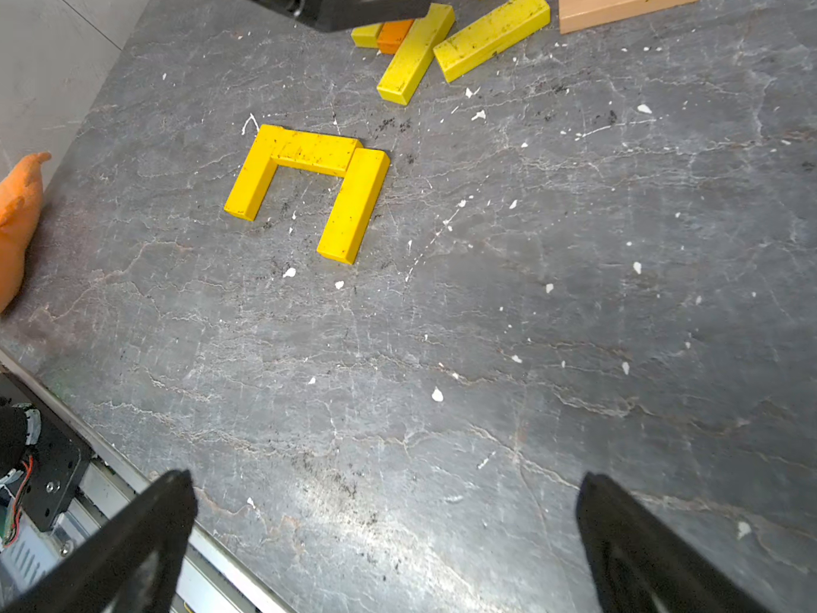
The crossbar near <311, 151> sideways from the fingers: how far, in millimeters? 74 millimeters left, roughly.
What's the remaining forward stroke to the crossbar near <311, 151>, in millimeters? Something like 297 millimeters.
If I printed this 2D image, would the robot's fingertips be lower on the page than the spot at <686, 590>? No.
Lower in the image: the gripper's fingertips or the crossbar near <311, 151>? In the image, the gripper's fingertips appear lower than the crossbar near <311, 151>.
